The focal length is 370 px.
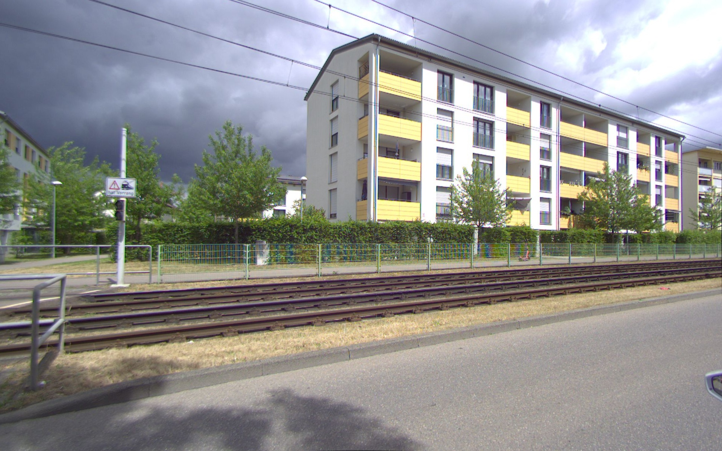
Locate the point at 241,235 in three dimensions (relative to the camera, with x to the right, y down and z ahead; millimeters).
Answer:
(-6619, 390, 20058)

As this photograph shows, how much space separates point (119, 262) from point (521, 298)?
16.1 meters

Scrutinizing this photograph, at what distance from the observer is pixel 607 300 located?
734cm

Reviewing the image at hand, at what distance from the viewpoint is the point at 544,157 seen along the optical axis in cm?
3280

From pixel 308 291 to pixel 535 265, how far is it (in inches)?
463

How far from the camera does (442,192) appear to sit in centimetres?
2721

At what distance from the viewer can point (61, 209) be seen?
31830 millimetres

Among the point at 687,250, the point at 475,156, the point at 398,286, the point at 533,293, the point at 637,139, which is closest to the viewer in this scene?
the point at 533,293

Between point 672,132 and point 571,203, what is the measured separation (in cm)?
2119

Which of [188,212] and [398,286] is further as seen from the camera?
[188,212]

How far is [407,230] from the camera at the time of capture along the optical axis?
21592mm

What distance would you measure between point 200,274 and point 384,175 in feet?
50.4

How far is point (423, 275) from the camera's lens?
1373cm

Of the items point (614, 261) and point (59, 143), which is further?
point (59, 143)

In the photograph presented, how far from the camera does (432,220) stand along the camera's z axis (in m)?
22.5

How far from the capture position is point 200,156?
16.4 m

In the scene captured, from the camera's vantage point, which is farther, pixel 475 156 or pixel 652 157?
pixel 652 157

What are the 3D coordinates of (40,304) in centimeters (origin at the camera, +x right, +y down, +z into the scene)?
(-647, 148, 742)

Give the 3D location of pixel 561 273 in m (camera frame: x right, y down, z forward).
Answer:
(8.02, 1.77, 15.00)

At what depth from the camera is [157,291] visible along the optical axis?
30.9 feet

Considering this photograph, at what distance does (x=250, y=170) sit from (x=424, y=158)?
44.8 feet

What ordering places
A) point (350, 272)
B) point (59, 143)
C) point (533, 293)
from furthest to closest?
point (59, 143) → point (350, 272) → point (533, 293)

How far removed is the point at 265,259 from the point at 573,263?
1518cm
